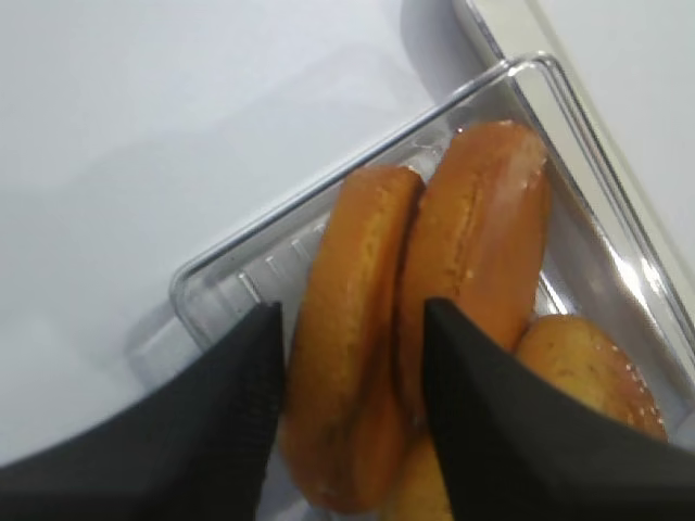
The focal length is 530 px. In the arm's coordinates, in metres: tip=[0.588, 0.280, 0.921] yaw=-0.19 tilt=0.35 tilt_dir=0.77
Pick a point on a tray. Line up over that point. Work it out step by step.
Tray: at (604, 274)
Going straight down, the gripper lands at: (353, 358)
Offset right in the picture ≈ 0.115 m
Offset up in the picture ≈ 0.005 m
Picture right, in the arm's axes = (cos(yaw), sin(yaw)) = (cos(-0.19), sin(-0.19)) = (0.982, -0.189)
Picture up, in the arm's axes = (-sin(yaw), cos(yaw)) = (0.189, 0.982)
Move = offset right × picture right + offset up × picture up = 0.115 × (0.982, -0.189) + 0.005 × (0.189, 0.982) = (0.114, -0.017) m
New position = tip + move = (0.588, 0.280) + (0.114, -0.017) = (0.702, 0.263) m
Length of the move = √(0.114² + (-0.017)²) = 0.115 m
Already lined up (within 0.02 m)? 0.115 ≥ 0.02, so no
